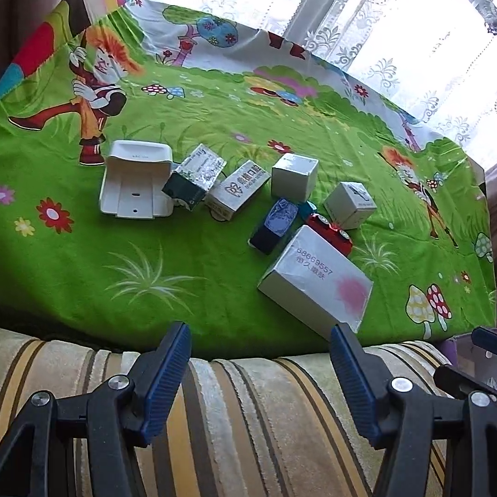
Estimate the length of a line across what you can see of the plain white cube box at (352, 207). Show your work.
Real span ≈ 5.1 cm
Edge pixels: (334, 189), (365, 220)
Span in the image = sqrt((365 - 334)^2 + (220 - 189)^2) = 44 px
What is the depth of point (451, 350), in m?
0.306
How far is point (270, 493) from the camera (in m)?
0.100
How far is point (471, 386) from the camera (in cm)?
12.7
